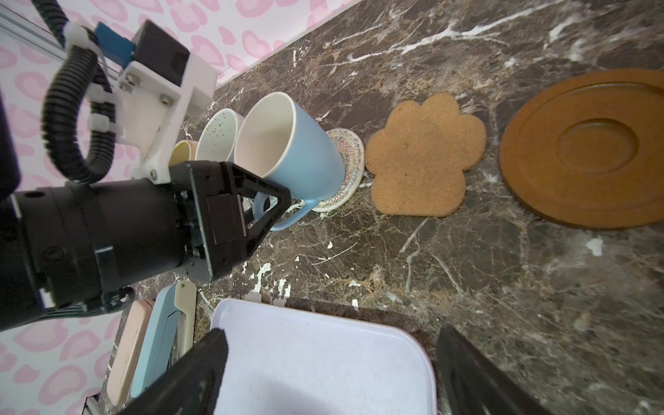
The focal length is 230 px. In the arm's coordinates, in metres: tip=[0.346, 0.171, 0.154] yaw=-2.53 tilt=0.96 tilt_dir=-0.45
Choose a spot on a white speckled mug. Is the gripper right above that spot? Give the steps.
White speckled mug: pixel (215, 149)
Going straight down, the gripper lands at: (420, 313)
Error right in the picture ≈ -0.229 m
Error up in the picture ≈ 0.194 m
Picture right, in the arm's axes = (cos(yaw), sin(yaw)) = (cos(-2.53), sin(-2.53)) = (-0.819, -0.574)
Picture up, in the arm's axes = (-sin(yaw), cos(yaw)) = (0.574, -0.819)
Move = error right × picture right + error up × picture up = -0.229 × (-0.819, -0.574) + 0.194 × (0.574, -0.819) = (0.299, -0.027) m
New position = tip + move = (0.346, 0.171) + (0.299, -0.027) = (0.645, 0.144) m
Distance to move = √(0.299² + (-0.027)²) = 0.300 m
Lined up (within 0.02 m)? 0.300 ≥ 0.02, so no
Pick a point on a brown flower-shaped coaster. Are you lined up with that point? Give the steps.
Brown flower-shaped coaster: pixel (430, 143)
Going straight down, the gripper lands at: (420, 313)
Error right in the picture ≈ 0.031 m
Error up in the picture ≈ 0.148 m
Picture right, in the arm's axes = (cos(yaw), sin(yaw)) = (cos(-2.53), sin(-2.53)) = (-0.819, -0.574)
Picture up, in the arm's axes = (-sin(yaw), cos(yaw)) = (0.574, -0.819)
Move = error right × picture right + error up × picture up = 0.031 × (-0.819, -0.574) + 0.148 × (0.574, -0.819) = (0.060, -0.139) m
New position = tip + move = (0.346, 0.171) + (0.060, -0.139) = (0.406, 0.032) m
Distance to move = √(0.060² + (-0.139)²) = 0.151 m
Lined up (within 0.02 m)? 0.151 ≥ 0.02, so no
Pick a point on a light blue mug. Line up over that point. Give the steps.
Light blue mug: pixel (287, 150)
Going straight down, the gripper lands at: (420, 313)
Error right in the picture ≈ -0.061 m
Error up in the picture ≈ 0.120 m
Picture right, in the arm's axes = (cos(yaw), sin(yaw)) = (cos(-2.53), sin(-2.53)) = (-0.819, -0.574)
Picture up, in the arm's axes = (-sin(yaw), cos(yaw)) = (0.574, -0.819)
Move = error right × picture right + error up × picture up = -0.061 × (-0.819, -0.574) + 0.120 × (0.574, -0.819) = (0.119, -0.063) m
New position = tip + move = (0.346, 0.171) + (0.119, -0.063) = (0.465, 0.108) m
Distance to move = √(0.119² + (-0.063)²) = 0.135 m
Lined up to begin with (within 0.02 m)? 0.135 ≥ 0.02, so no
